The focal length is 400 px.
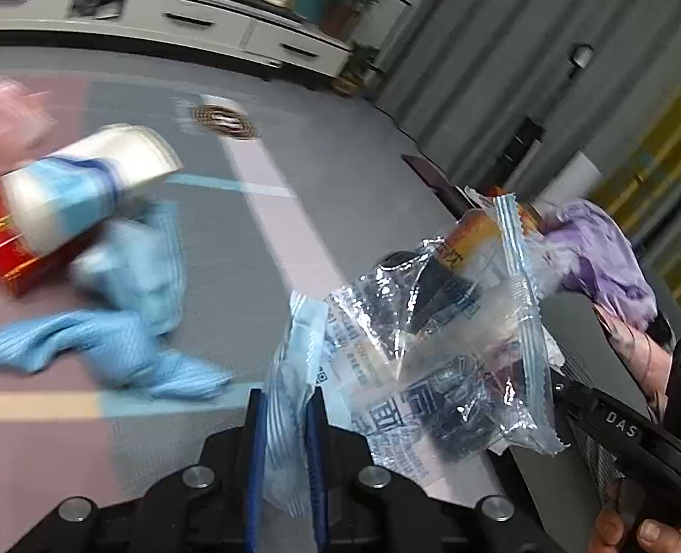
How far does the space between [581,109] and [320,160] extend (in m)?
1.384

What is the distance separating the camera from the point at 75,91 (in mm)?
342

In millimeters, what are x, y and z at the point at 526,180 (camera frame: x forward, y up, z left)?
(1928, 511, -999)

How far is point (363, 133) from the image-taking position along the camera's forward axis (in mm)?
2063

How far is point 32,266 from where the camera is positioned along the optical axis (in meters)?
0.182

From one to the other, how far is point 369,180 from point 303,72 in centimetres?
94.0

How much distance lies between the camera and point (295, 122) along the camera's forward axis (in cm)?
169.1

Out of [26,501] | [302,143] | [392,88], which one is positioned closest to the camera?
[26,501]

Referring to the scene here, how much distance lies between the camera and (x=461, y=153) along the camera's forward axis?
2.252 metres

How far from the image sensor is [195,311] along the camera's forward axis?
25.2 cm

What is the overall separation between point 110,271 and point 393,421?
16.1 cm

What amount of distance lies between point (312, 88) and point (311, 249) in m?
2.117

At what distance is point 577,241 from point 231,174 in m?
1.201

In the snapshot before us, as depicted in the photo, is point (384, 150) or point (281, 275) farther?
point (384, 150)

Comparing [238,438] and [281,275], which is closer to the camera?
[238,438]

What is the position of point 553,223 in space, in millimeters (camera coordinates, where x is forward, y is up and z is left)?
(1278, 196, -767)

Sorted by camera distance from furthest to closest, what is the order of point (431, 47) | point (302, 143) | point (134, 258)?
point (431, 47), point (302, 143), point (134, 258)

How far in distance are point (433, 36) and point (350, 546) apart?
110.49 inches

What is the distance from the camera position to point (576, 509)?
0.676 meters

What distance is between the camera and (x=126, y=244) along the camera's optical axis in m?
0.191

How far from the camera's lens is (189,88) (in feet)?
4.705

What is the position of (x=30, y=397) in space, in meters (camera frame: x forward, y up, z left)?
(0.154, -0.061, 0.158)
